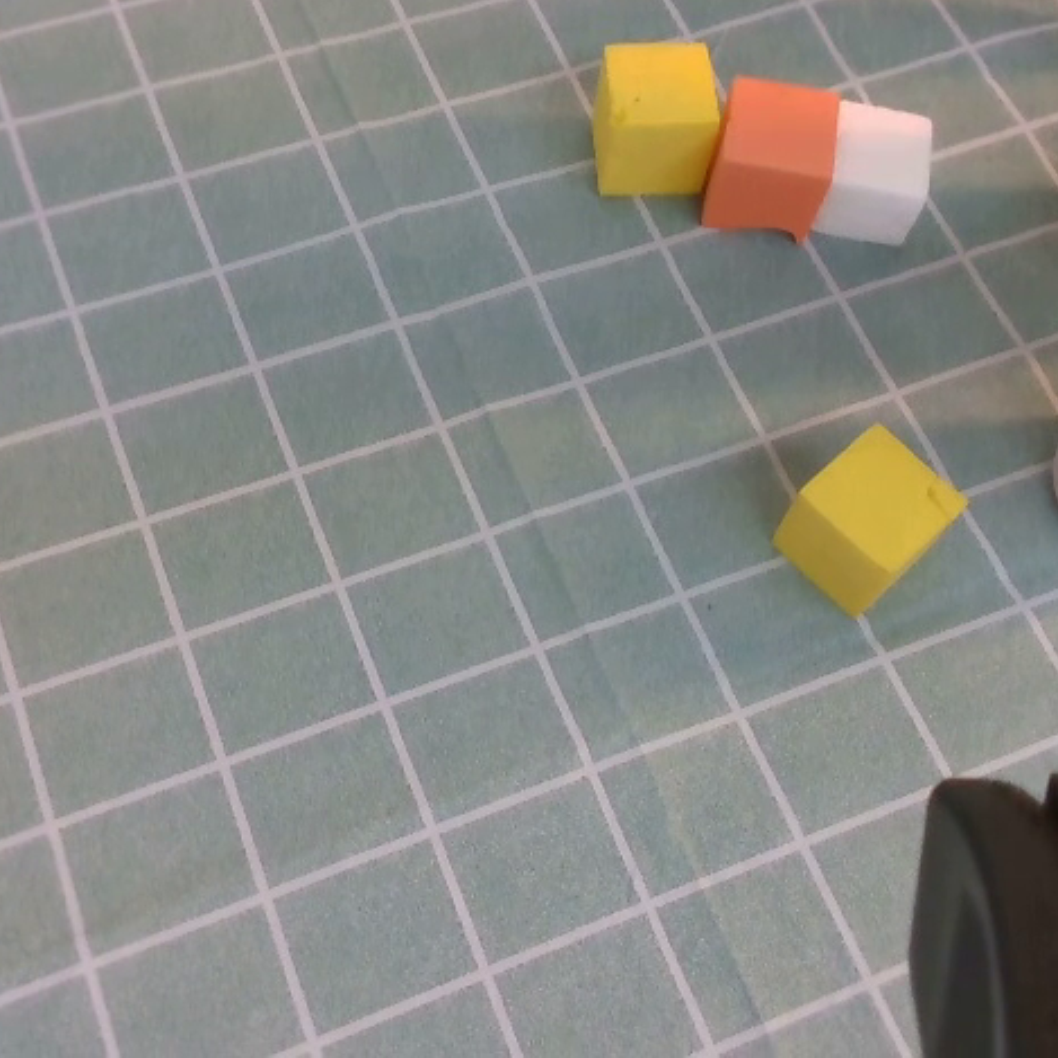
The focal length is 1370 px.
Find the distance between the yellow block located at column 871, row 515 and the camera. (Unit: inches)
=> 15.3 inches.
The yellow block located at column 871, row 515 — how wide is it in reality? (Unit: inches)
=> 1.9 inches.
